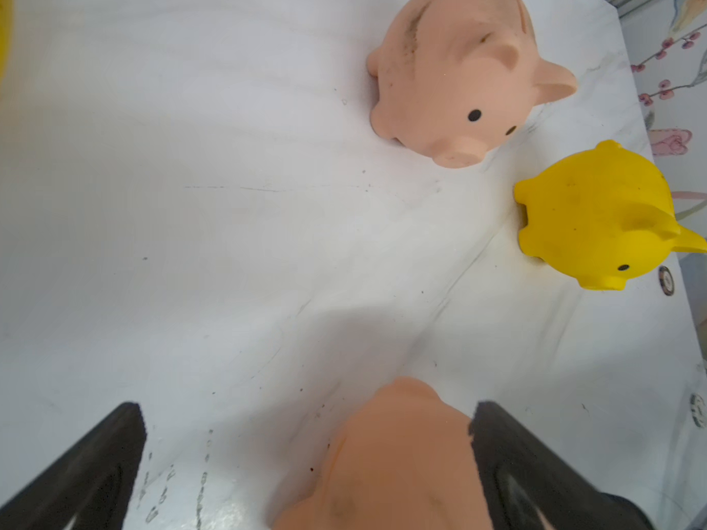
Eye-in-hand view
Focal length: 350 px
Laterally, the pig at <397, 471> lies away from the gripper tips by 4 centimetres right.
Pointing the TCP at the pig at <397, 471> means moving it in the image down.
